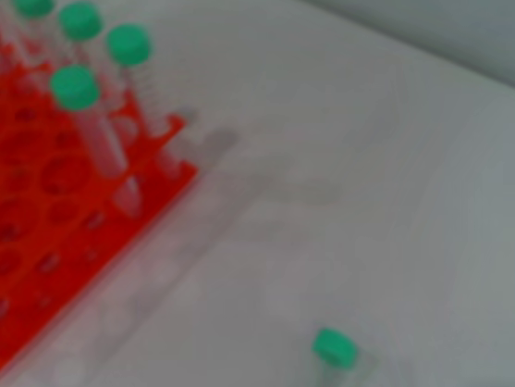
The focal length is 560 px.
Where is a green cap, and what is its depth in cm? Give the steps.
Pixel: (74, 86)
Endpoints: (67, 66), (81, 109)
Size in the image = √((81 − 67)² + (109 − 66)²) = 45 px
Real size ≈ 2.0 cm
Depth = focal length × real size / size in the image = 560 × 2.0 / 45 = 24.9 cm
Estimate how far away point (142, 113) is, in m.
0.326
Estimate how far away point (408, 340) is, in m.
0.316
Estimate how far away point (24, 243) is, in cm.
30.7
